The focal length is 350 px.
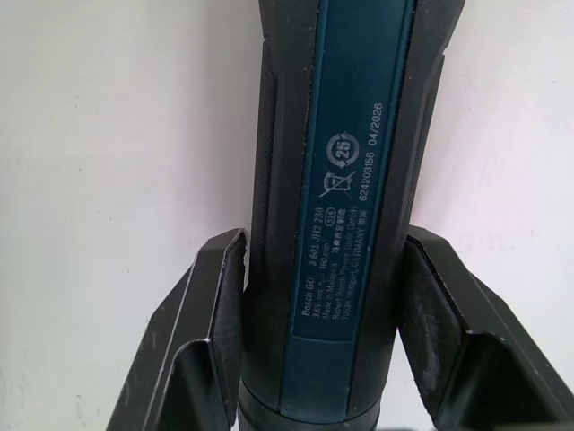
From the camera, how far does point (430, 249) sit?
0.233 feet

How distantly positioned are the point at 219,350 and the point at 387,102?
0.054 metres

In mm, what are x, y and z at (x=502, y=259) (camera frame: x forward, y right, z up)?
(110, 68, -15)

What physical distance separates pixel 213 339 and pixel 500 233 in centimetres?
9.2

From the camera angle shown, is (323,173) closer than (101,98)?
Yes

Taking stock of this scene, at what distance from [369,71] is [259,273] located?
46 mm

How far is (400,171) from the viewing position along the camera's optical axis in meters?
0.068

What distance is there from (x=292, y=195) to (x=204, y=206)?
0.146 feet

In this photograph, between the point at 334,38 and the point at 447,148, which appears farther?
the point at 447,148

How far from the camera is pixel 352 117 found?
0.210 ft

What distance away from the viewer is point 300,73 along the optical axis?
0.207 ft

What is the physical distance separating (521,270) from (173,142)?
4.50 inches

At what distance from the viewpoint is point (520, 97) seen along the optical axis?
3.64 inches

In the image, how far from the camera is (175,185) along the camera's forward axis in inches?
4.04

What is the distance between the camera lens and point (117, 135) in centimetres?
9.8

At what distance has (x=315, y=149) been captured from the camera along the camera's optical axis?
6.5 cm

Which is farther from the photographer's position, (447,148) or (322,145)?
(447,148)

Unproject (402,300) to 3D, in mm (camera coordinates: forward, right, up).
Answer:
(79, 26, -20)

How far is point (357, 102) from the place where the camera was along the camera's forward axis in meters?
0.063

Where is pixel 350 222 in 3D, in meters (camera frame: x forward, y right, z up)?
(0.069, 0.012, -0.002)

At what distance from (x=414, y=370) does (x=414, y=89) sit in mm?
58
